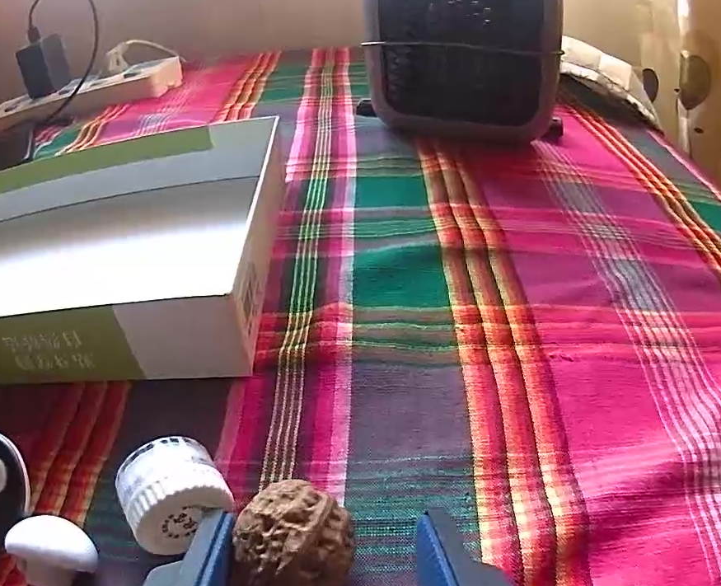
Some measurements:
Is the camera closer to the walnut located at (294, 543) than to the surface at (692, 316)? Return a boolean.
true
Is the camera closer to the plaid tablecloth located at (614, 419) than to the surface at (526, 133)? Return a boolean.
true
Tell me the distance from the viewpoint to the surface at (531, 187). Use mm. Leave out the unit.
265
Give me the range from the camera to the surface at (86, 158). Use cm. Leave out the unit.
25.5
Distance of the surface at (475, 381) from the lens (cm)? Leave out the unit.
16.0
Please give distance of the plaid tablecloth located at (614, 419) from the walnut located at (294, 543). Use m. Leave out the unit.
0.111
